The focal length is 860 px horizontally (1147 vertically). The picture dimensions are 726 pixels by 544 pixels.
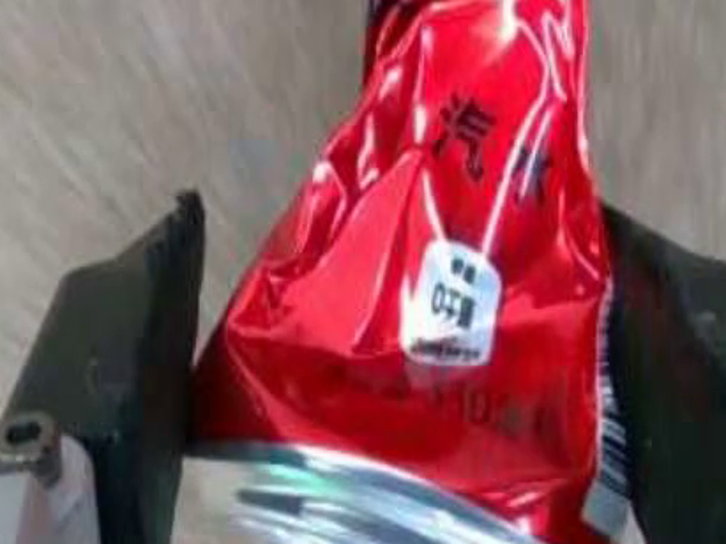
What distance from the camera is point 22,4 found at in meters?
0.210

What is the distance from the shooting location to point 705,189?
23.3cm

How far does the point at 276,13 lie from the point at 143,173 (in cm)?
4.5

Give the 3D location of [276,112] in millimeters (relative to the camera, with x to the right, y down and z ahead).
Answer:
(-22, -30, 217)

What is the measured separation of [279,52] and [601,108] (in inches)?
3.34

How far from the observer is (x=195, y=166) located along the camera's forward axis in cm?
21.4

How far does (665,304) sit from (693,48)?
0.461ft

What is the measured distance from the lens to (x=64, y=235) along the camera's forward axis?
210mm

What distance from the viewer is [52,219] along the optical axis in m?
0.210

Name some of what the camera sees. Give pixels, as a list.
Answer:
- crushed red can (454, 163)

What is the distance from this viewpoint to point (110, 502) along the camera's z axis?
0.089m

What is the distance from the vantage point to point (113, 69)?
0.212 m

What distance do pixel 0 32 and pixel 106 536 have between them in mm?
150

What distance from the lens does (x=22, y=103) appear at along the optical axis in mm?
209

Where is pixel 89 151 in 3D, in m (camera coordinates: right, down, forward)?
(-0.069, -0.023, 0.211)
